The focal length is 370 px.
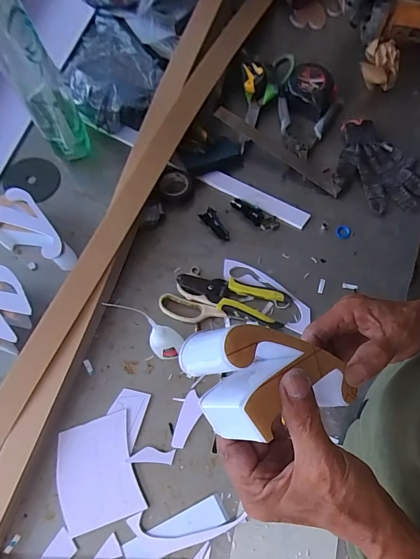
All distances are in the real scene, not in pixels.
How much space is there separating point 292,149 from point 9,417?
614 mm

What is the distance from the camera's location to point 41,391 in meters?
0.549

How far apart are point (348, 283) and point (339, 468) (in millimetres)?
429

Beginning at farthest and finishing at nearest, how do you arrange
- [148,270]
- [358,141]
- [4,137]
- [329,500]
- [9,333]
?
[4,137], [358,141], [148,270], [9,333], [329,500]

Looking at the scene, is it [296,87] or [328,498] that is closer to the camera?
[328,498]

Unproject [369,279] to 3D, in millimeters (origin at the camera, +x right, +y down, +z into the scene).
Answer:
(265, 6, 586)

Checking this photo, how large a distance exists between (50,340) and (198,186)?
34.5cm

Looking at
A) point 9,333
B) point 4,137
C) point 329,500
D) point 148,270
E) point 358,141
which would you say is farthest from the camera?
point 4,137

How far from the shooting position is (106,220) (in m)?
0.626

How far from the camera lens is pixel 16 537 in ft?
1.522

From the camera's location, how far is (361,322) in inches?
11.82

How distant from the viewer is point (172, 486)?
0.461 metres

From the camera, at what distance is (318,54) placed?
871 millimetres

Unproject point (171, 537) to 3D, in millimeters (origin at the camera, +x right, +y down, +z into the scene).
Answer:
(-52, 337, 427)

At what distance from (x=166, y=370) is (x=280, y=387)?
0.361 m

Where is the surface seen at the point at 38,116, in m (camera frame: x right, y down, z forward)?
(-0.234, -0.213, 0.688)

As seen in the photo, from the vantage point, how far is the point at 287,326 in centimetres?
55.4

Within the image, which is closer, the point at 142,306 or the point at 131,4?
the point at 142,306

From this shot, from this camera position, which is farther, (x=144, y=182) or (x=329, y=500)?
(x=144, y=182)

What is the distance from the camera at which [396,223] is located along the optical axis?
62.8 cm

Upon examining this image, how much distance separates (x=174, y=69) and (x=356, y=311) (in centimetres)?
59.5

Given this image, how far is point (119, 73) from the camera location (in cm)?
85.3

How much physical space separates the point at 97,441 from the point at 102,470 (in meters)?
0.040
